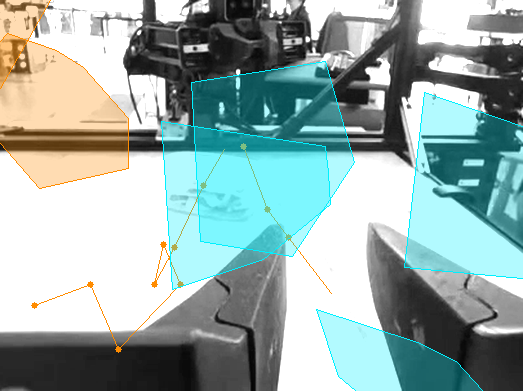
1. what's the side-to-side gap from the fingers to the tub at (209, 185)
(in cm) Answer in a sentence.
The lateral offset of the tub at (209, 185) from the gripper fingertips is 10.2 cm left.
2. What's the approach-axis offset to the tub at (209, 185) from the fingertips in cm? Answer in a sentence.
Along where the gripper points, the separation between its tips and the tub at (209, 185) is 37.0 cm.
